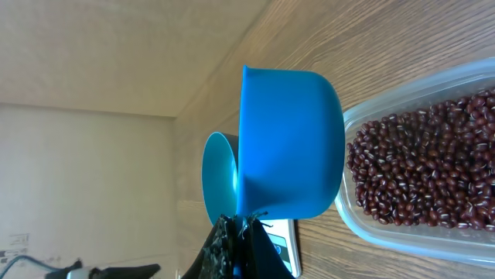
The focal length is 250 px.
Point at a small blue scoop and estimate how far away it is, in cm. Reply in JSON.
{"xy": [291, 125], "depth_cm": 9.4}
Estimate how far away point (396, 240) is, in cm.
18.3
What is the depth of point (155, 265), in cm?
41.0
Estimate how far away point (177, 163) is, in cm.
111.9
